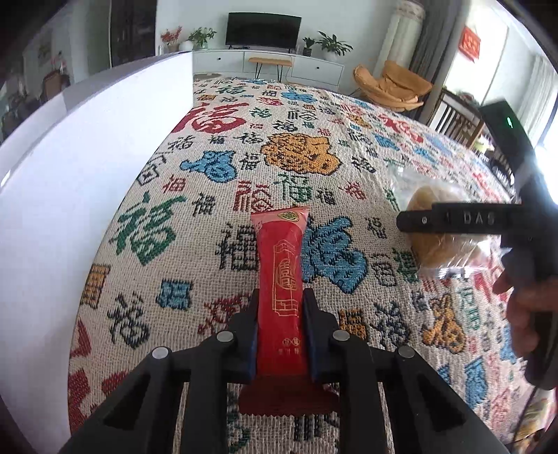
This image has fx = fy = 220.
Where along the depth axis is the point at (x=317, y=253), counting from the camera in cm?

About 15.8 cm.

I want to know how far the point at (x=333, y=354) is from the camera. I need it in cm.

Looks like 7.2 cm.

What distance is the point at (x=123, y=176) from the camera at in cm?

I'd say 15.2 cm.

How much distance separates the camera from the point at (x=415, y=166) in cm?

27.9 cm from the camera.

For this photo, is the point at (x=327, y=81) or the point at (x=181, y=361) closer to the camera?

It's the point at (x=181, y=361).

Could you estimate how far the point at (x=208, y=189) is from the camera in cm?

It's roughly 17.8 cm from the lens.

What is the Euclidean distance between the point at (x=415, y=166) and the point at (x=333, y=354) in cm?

Best guess: 32.5 cm.

